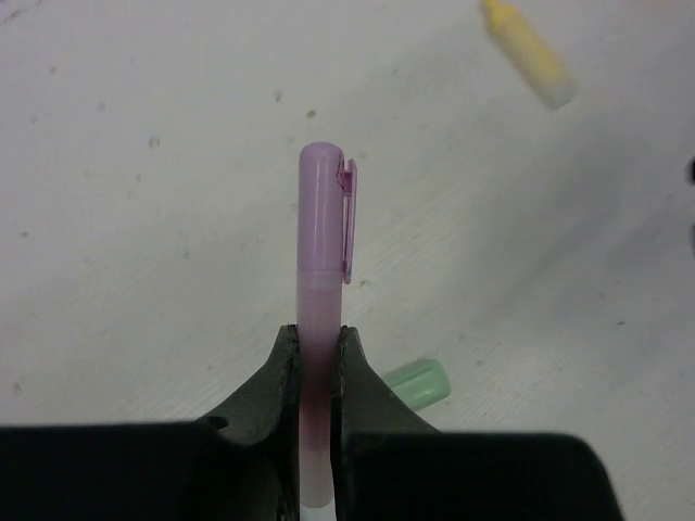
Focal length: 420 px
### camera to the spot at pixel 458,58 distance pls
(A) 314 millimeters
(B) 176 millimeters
A

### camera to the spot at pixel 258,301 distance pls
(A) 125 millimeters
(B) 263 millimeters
B

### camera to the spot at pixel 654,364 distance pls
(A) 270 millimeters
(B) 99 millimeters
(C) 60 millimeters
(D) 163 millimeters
A

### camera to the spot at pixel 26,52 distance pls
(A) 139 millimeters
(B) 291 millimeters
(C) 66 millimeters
B

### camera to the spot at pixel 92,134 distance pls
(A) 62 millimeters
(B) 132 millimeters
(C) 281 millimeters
C

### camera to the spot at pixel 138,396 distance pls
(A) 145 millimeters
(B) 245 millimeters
B

